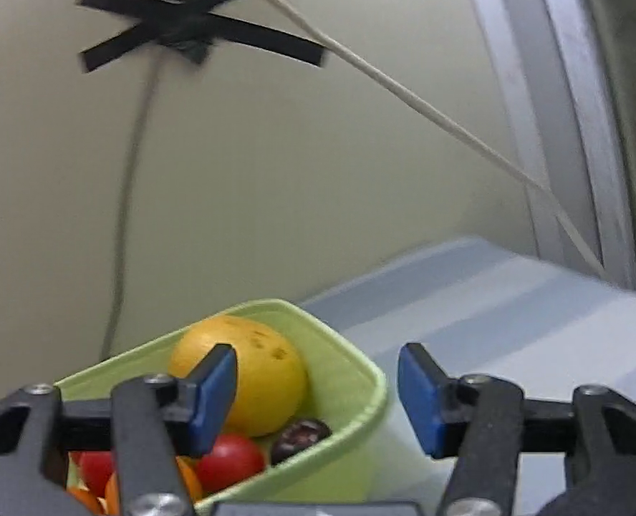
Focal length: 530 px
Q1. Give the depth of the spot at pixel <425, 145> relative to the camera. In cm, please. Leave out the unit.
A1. 43.3

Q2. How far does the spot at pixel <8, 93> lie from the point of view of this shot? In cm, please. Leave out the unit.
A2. 36.4

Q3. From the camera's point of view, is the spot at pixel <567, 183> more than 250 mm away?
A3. yes

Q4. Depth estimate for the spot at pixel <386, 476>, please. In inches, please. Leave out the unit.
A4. 7.8

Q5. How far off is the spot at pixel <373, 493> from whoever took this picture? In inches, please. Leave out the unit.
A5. 7.5

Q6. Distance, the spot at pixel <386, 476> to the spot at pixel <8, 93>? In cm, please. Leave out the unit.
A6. 38.6

